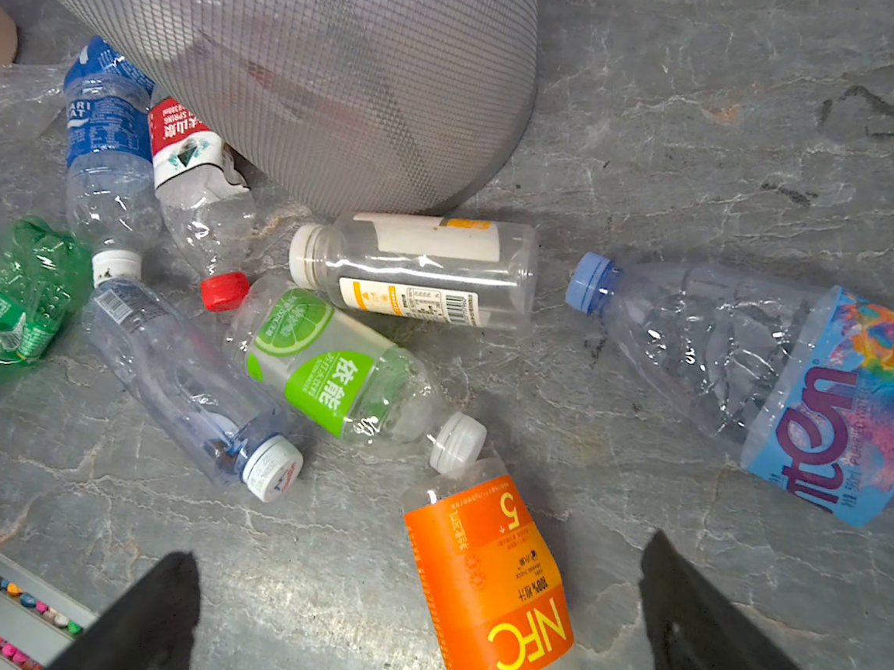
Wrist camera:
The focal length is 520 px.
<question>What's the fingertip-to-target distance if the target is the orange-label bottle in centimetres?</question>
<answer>16.8 centimetres</answer>
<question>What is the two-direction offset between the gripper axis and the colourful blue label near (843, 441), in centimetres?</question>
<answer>18.6 centimetres to the right; 7.2 centimetres down</answer>
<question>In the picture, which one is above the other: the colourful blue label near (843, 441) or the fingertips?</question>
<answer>the colourful blue label near (843, 441)</answer>
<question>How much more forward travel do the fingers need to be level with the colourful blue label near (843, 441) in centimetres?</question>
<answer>11.1 centimetres</answer>
